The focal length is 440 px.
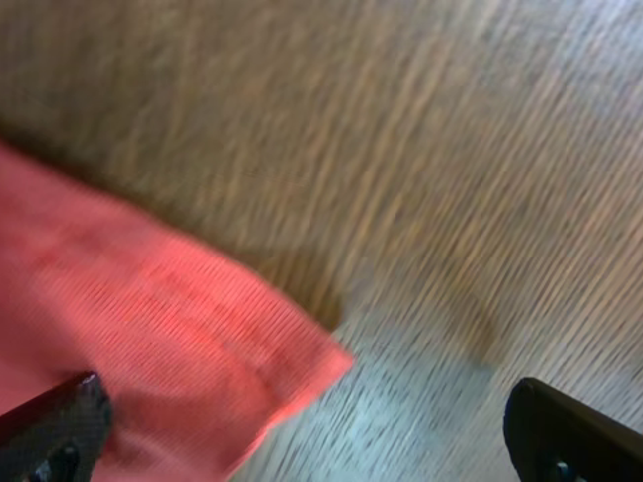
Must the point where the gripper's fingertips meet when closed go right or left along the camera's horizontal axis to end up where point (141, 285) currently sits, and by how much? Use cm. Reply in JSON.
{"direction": "left", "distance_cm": 3.0}

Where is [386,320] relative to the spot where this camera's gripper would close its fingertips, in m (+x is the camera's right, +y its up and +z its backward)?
(0.017, 0.018, 0.004)

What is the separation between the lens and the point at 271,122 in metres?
0.07

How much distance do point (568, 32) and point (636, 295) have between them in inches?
2.27

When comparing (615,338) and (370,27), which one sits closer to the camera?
(370,27)

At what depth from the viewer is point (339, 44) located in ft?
0.21

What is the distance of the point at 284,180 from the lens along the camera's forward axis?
0.244ft

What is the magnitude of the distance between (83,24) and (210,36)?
0.71 inches

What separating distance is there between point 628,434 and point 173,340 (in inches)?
3.17

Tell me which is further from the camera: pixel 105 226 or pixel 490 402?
pixel 490 402

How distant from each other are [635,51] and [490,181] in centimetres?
2.8

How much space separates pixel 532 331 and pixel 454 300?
0.068ft

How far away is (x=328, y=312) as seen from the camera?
0.09 metres

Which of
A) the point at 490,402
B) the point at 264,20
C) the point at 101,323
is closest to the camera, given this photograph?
the point at 264,20

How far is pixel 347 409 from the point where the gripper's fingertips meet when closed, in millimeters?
13

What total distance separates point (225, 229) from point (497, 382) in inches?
2.83

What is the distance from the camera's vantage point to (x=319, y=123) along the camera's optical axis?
2.77 inches

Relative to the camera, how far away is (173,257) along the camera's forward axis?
79 mm

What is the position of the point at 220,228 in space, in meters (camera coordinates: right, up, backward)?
(-0.018, 0.002, -0.077)

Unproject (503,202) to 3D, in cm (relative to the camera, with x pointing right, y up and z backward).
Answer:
(3.3, 0.7, -8.0)

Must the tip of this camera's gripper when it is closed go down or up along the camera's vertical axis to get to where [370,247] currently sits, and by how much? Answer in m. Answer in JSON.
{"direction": "up", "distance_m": 0.033}

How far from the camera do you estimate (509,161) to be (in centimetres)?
7.6

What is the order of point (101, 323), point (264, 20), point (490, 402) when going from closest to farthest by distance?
point (264, 20), point (101, 323), point (490, 402)

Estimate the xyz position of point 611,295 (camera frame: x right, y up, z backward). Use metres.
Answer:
(0.060, -0.011, -0.092)

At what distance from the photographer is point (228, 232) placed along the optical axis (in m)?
0.08

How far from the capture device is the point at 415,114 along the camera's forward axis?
7.1 centimetres

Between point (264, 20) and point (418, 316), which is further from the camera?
point (418, 316)
